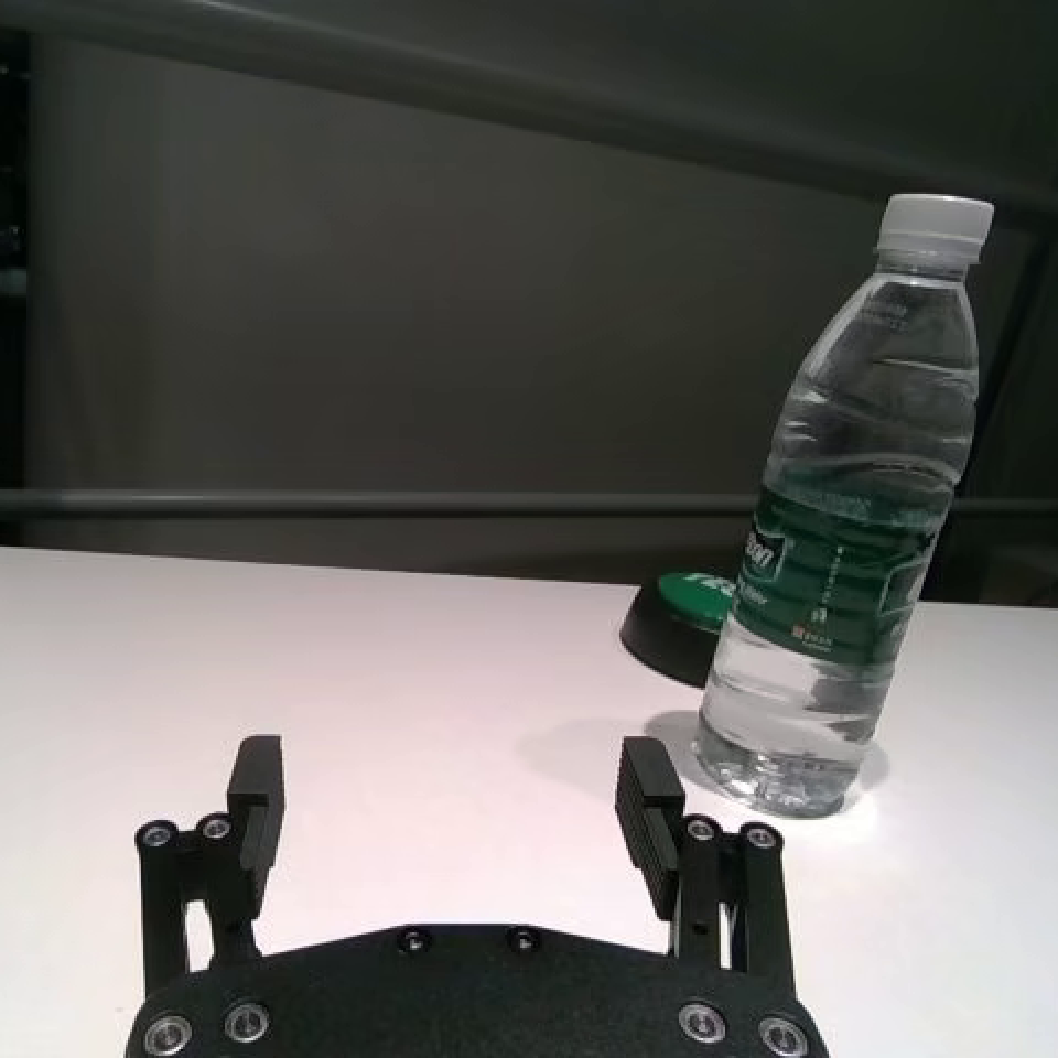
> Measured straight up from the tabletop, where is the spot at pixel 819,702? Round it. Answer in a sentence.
Its height is 5 cm.
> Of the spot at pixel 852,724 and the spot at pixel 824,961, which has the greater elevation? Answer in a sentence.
It's the spot at pixel 852,724.
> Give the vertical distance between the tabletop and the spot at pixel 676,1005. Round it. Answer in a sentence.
It's 10 cm up.
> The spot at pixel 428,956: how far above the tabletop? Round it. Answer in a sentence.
Its height is 10 cm.
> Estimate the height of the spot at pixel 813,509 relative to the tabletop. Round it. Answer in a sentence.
It's 11 cm up.
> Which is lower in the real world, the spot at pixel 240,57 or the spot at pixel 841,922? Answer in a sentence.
The spot at pixel 841,922 is lower.
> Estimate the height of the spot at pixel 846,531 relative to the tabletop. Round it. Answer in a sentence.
Its height is 11 cm.
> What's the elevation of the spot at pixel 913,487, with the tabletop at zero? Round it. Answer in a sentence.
It's 13 cm up.
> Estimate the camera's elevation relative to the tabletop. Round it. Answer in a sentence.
The camera is at 18 cm.
